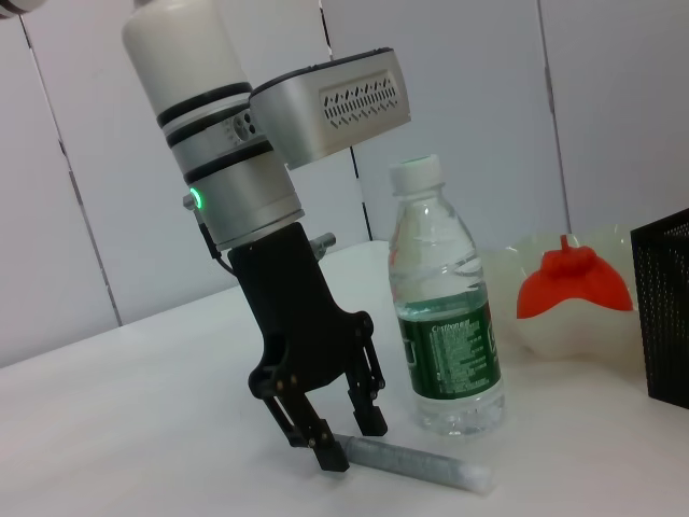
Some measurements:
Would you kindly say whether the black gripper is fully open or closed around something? The gripper looks closed, or nearly so, around one end of a grey stick-like object.
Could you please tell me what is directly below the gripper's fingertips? A grey, stick-like object
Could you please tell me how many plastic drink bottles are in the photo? There is one plastic drink bottle.
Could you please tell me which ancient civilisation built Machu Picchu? The Inca
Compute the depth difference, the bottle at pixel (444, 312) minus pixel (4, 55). -38.1 cm
